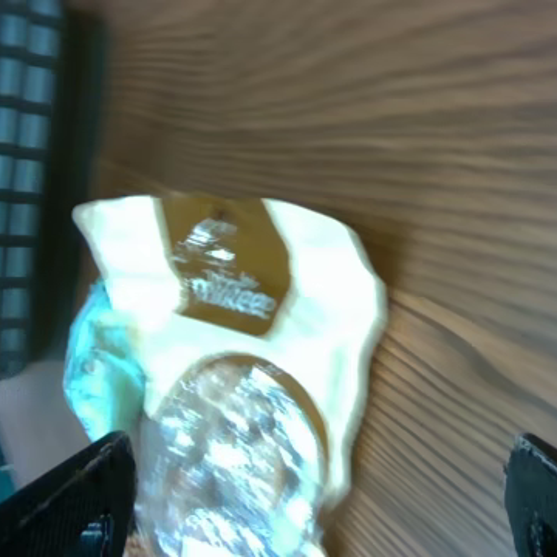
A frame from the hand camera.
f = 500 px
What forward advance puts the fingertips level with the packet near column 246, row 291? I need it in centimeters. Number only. 11.5
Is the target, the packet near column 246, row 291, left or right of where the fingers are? left
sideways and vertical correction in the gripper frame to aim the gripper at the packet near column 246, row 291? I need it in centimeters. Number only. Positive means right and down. (-3.0, 2.1)
